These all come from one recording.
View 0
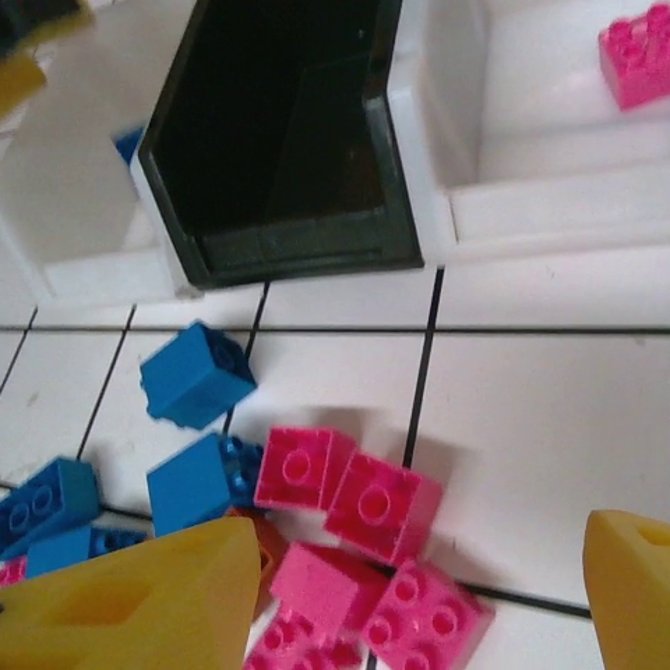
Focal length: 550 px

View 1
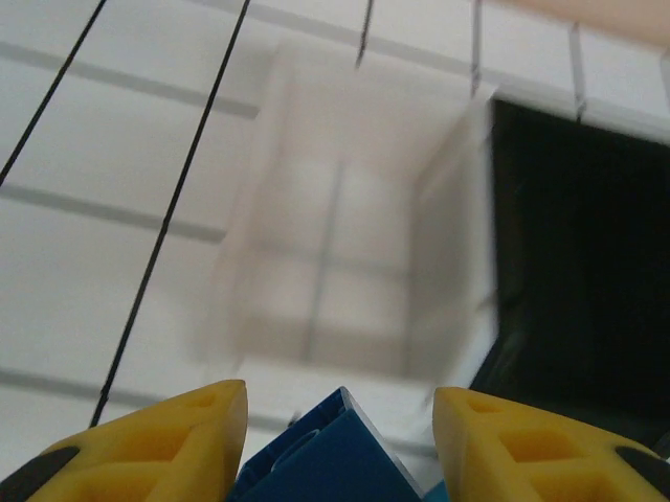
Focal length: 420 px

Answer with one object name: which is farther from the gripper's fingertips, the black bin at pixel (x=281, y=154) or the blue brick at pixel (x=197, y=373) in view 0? The black bin.
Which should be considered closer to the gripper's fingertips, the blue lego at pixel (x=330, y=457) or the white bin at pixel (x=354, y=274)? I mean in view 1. The blue lego.
